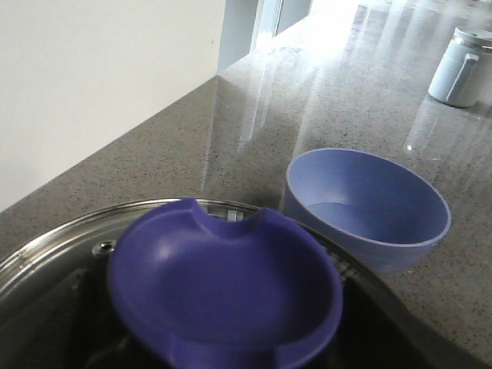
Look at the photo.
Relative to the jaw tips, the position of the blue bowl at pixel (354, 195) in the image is higher.
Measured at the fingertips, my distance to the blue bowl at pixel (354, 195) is 37.3 cm.
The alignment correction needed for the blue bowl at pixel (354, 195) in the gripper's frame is 15.0 cm to the right and 10.0 cm down.
